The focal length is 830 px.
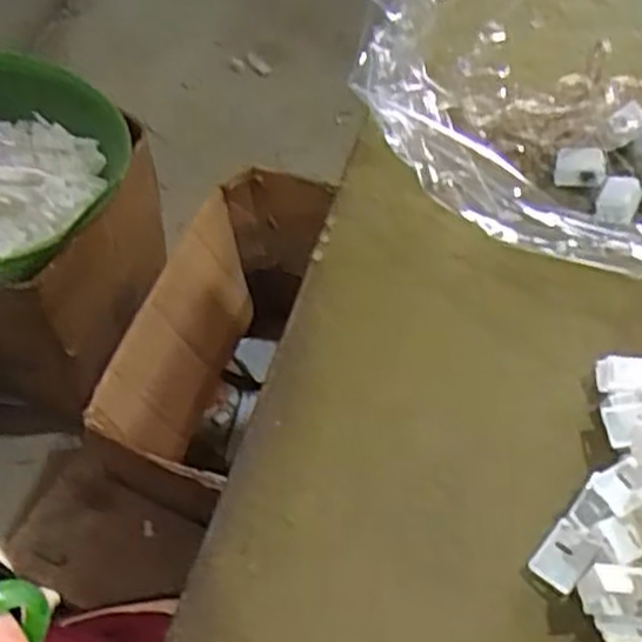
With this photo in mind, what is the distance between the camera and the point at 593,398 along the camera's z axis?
41.8cm

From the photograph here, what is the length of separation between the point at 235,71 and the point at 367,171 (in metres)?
1.176

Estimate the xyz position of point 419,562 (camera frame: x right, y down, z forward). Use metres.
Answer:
(0.043, 0.107, 0.372)

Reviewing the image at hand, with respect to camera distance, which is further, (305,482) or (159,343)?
(159,343)

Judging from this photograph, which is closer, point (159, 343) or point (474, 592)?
point (474, 592)

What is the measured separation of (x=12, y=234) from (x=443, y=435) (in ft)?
2.328

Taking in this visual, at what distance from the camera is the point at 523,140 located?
511 mm

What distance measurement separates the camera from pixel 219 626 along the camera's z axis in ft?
1.116

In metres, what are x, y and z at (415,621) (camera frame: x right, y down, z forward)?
(0.040, 0.126, 0.353)

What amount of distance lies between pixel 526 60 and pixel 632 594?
1.121ft

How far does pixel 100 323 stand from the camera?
3.445 ft

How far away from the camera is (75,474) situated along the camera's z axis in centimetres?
88.2

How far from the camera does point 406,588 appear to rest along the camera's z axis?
1.190 ft

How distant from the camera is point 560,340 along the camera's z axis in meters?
0.434

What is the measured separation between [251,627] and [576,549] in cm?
14.3

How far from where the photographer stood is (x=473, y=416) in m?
0.415

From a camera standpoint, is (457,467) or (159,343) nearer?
(457,467)

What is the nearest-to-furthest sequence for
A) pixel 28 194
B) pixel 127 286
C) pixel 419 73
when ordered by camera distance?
pixel 419 73 < pixel 28 194 < pixel 127 286

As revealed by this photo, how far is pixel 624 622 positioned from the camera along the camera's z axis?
346mm

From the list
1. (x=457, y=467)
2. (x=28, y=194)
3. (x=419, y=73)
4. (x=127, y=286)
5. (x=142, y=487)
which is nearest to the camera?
(x=457, y=467)

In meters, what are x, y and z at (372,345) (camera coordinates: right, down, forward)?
(0.026, 0.013, 0.438)

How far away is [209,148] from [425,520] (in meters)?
1.212

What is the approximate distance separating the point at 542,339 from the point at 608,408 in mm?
51
